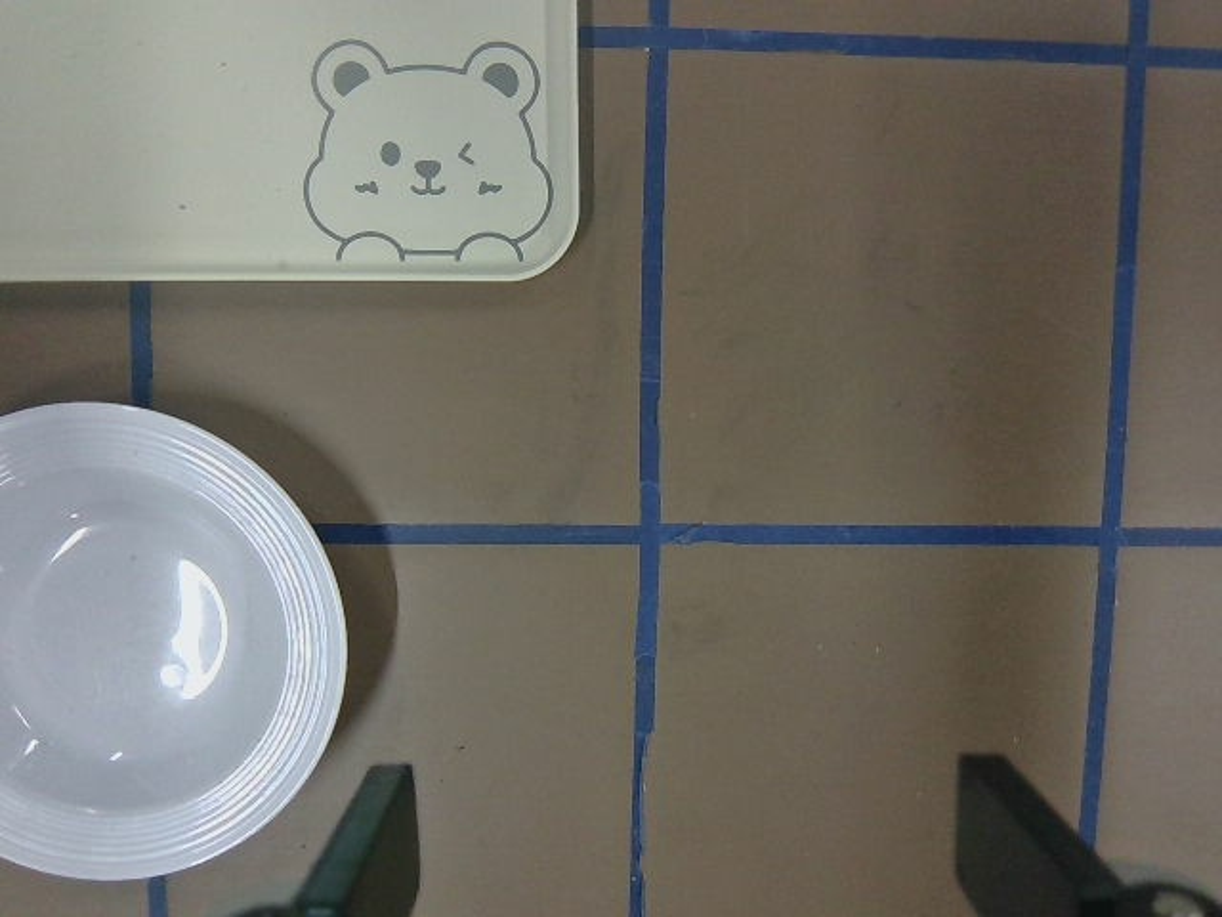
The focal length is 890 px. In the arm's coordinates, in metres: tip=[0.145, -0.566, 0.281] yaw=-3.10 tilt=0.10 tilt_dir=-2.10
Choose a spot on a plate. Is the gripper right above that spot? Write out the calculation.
Plate: pixel (176, 644)
Going straight down, the gripper lands at: (611, 559)
Offset right in the image ≈ -0.213 m
Offset up in the image ≈ -0.035 m
Image right, in the arm's axes = (cos(yaw), sin(yaw)) = (cos(-3.10), sin(-3.10)) = (-0.999, -0.042)
Image up, in the arm's axes = (-sin(yaw), cos(yaw)) = (0.042, -0.999)
Move = offset right × image right + offset up × image up = -0.213 × (-0.999, -0.042) + (-0.035) × (0.042, -0.999) = (0.211, 0.044) m
Target = tip + move = (0.145, -0.566) + (0.211, 0.044) = (0.356, -0.522) m
Distance to move = √(0.211² + 0.044²) = 0.216 m
Lined up (within 0.02 m)? 0.216 ≥ 0.02, so no
